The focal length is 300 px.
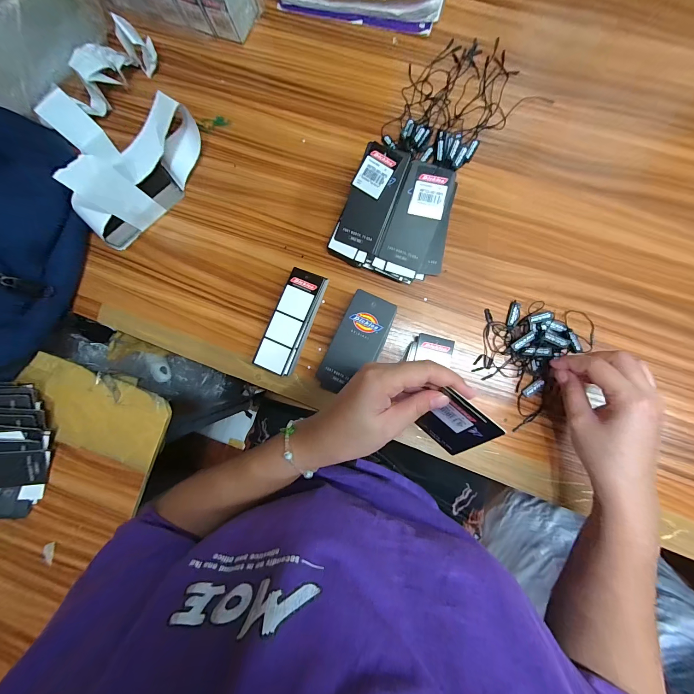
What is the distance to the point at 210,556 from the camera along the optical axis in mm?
209

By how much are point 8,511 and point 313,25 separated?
28.48 inches

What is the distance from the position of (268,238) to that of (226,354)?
154 mm

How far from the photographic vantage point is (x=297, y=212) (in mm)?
368

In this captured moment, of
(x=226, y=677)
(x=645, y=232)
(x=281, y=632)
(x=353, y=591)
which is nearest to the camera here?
(x=226, y=677)

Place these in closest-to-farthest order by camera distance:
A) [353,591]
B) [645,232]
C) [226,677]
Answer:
[226,677], [353,591], [645,232]

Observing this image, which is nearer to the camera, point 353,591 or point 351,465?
point 353,591

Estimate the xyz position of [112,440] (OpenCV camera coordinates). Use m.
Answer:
(-0.294, 0.117, 0.371)

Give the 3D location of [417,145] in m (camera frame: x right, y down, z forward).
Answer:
(0.082, -0.233, 0.344)

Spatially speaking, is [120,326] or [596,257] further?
[120,326]

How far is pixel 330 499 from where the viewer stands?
0.258 metres

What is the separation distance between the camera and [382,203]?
0.327 meters

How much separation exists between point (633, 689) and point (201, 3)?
2.668ft

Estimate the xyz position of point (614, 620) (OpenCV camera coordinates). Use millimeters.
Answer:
(227, 232, 251)

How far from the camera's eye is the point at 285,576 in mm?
186

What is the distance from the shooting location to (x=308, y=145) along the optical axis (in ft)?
1.227

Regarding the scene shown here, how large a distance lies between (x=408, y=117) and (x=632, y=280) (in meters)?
0.319

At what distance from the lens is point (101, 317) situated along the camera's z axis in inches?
15.20

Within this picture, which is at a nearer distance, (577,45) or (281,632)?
(281,632)

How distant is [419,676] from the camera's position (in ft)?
0.516

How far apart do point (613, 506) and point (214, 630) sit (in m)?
0.306

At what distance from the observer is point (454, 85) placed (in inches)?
14.09

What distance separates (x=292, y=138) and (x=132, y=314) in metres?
0.305
